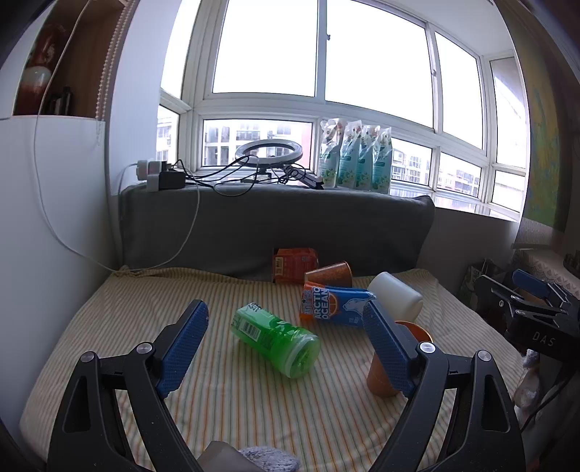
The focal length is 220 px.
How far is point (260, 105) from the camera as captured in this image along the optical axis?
104.9 cm

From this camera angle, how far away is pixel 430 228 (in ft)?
1.793

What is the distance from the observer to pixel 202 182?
49.2 cm

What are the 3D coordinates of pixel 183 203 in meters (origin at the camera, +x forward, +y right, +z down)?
(0.460, -0.230, -0.084)

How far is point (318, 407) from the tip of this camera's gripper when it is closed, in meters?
0.184

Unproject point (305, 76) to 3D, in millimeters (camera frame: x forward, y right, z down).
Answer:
(1031, 111, -951)

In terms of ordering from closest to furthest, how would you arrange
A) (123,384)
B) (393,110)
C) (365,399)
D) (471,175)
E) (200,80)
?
1. (123,384)
2. (365,399)
3. (200,80)
4. (393,110)
5. (471,175)

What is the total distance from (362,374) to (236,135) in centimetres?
125.3

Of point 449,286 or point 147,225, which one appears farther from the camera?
point 449,286

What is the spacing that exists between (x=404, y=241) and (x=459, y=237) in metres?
0.254

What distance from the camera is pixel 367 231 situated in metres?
0.533

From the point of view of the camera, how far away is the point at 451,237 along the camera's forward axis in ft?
1.892

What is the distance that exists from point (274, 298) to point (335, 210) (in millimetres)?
242

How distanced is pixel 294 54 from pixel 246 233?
1184 millimetres

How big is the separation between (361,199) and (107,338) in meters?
0.598

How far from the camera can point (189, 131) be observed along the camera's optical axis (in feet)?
3.396

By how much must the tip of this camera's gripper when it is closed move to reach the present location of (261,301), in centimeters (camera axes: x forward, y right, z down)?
(28.3, -4.6, 8.0)

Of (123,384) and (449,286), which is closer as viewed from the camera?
(123,384)

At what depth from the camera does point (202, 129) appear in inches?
43.03

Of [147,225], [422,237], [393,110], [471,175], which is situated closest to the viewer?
[147,225]

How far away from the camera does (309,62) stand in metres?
0.998

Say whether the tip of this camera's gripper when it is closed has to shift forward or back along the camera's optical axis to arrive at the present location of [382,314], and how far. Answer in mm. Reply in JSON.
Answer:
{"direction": "back", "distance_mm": 38}

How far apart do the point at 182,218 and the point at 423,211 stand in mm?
615

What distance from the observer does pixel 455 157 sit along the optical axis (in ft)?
4.166

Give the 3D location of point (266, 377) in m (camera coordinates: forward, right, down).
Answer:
(0.254, -0.026, 0.178)

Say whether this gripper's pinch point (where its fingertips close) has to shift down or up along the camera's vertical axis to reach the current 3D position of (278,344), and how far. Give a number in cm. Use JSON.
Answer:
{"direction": "down", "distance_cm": 8.9}

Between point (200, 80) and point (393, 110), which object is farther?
point (393, 110)
